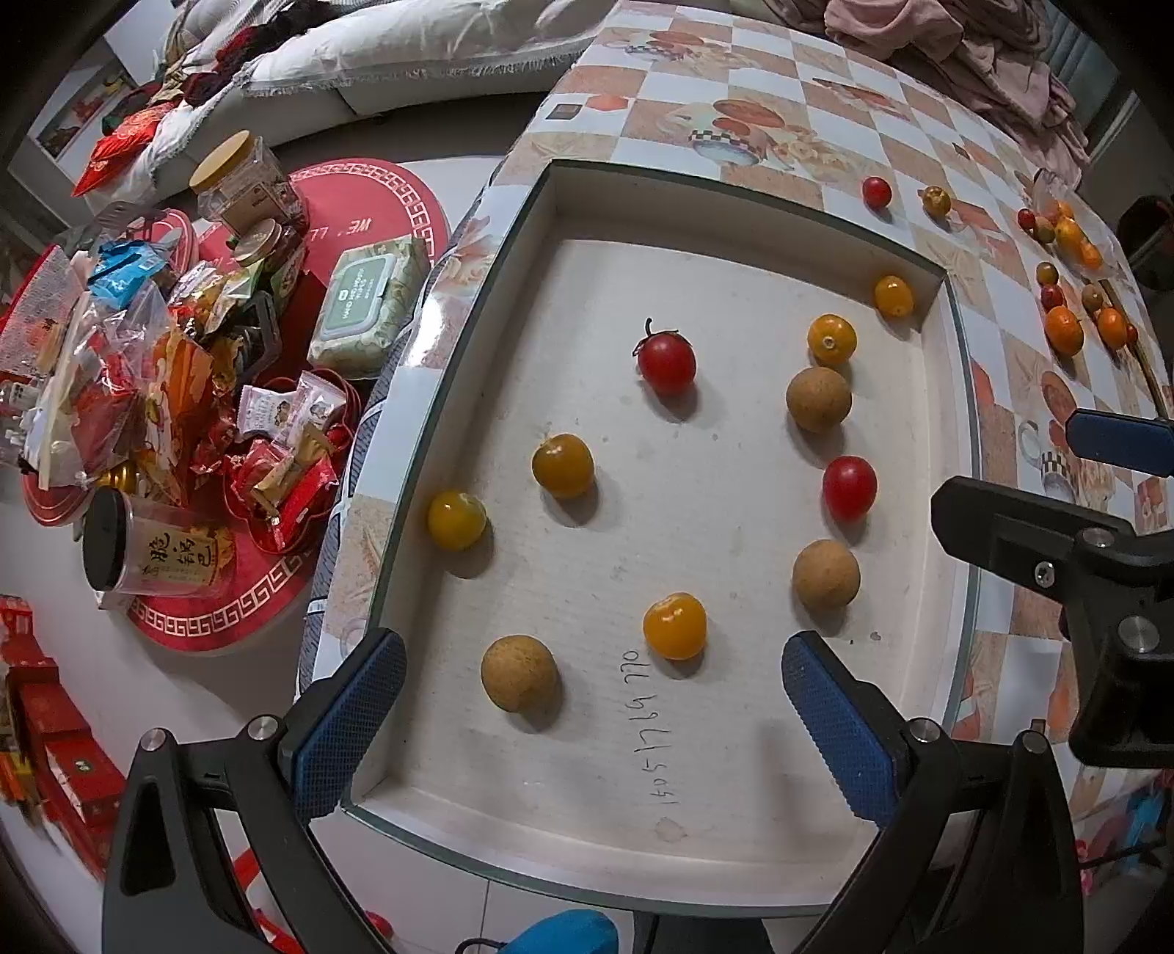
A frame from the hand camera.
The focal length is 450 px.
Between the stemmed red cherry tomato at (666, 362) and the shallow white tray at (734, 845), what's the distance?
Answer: 19.2 cm or so.
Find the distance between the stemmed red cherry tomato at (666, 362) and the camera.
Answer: Approximately 15.9 cm.
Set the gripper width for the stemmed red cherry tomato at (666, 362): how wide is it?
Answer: Looks like 2.5 cm.
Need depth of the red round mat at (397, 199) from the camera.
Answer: Estimated at 46.5 cm.
